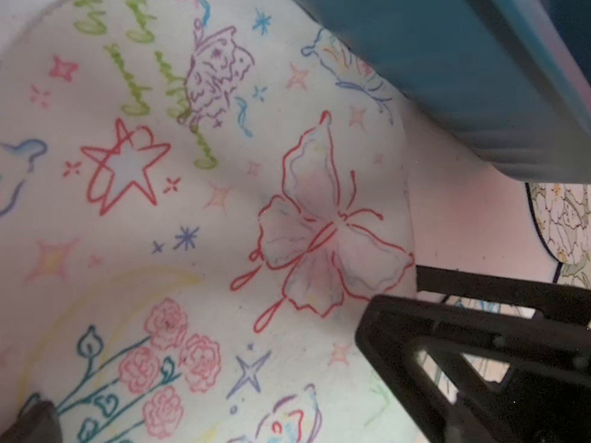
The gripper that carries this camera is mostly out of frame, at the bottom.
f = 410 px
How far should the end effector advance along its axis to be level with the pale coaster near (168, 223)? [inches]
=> About 1.6 in
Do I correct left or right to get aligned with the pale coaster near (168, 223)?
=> Left
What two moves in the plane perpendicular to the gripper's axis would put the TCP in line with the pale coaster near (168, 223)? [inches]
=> 0.9 in to the left; 1.1 in up
